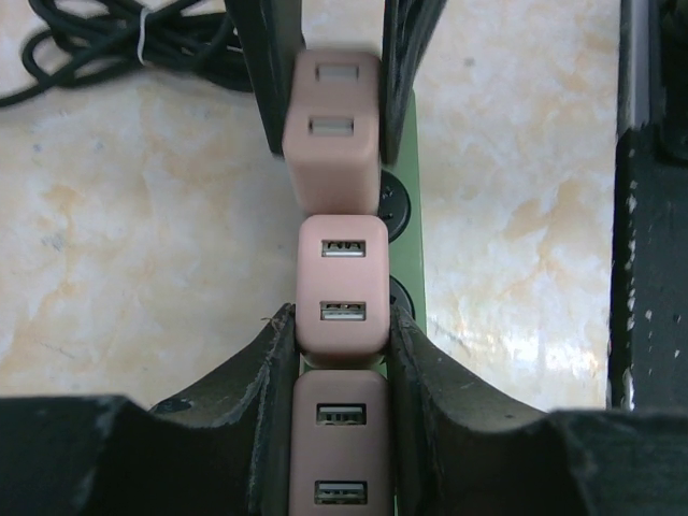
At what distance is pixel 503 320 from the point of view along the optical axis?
21.0 centimetres

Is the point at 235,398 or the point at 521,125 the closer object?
the point at 235,398

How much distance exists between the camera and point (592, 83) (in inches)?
10.45

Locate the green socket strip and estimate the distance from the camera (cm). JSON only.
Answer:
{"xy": [410, 247], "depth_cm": 18.8}

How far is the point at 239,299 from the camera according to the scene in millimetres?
216

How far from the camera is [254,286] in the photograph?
21.8cm

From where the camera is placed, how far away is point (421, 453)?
0.067m

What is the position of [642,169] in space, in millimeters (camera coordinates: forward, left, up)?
(239, -155, 46)

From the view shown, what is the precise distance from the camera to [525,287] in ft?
0.710

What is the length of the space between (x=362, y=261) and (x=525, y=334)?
4.52 inches

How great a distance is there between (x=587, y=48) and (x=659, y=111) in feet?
0.198

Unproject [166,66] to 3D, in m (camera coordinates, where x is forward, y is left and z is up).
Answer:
(0.251, 0.097, 0.104)

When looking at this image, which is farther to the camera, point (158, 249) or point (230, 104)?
point (230, 104)

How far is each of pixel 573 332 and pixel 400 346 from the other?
0.134 metres

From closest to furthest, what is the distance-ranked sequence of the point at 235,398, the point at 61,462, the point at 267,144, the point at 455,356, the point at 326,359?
the point at 61,462
the point at 235,398
the point at 326,359
the point at 455,356
the point at 267,144

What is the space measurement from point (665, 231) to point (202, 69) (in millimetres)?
251

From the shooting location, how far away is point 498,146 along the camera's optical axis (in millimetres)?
248

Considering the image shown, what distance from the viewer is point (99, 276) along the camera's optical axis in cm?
22.1
